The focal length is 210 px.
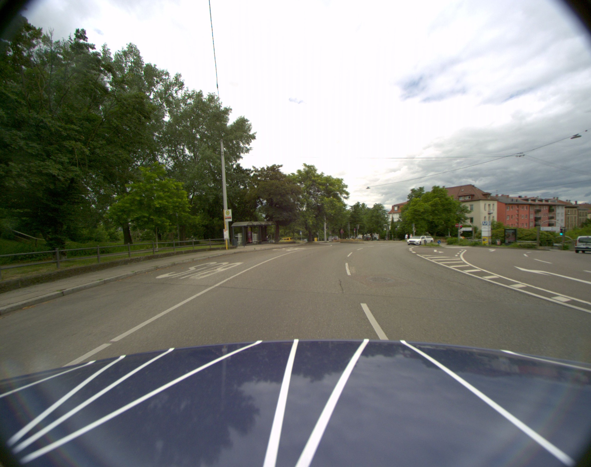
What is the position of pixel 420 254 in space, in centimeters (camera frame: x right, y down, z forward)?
(1029, 154, 1723)

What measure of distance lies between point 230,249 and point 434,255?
1705cm

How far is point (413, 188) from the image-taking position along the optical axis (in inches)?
2413

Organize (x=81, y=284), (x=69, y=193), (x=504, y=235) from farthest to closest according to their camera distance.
(x=504, y=235)
(x=69, y=193)
(x=81, y=284)

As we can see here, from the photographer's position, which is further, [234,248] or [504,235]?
[504,235]

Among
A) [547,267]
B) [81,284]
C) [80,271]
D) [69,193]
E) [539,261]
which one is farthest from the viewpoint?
[539,261]

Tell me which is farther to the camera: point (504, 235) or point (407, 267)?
point (504, 235)

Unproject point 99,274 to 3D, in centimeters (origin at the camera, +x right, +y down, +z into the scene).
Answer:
(-792, 155, 833)

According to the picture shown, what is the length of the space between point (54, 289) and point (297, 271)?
7744 mm

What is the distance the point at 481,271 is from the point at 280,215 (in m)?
20.1

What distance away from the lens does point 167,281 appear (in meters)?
7.62

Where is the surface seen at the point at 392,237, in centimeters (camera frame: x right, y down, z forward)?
(3137, 47, 6829)

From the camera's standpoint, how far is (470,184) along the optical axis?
6391 centimetres

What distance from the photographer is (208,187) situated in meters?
25.2

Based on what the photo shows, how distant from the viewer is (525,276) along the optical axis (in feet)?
27.2

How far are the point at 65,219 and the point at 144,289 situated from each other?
5635 millimetres

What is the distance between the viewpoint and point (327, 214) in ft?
101

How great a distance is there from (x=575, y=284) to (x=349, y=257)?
9356 mm

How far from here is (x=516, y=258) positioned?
15.4m

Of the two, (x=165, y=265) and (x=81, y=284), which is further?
(x=165, y=265)

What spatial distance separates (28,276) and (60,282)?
3.49ft

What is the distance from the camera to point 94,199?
25194 mm

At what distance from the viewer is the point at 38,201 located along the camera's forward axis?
7.60 meters
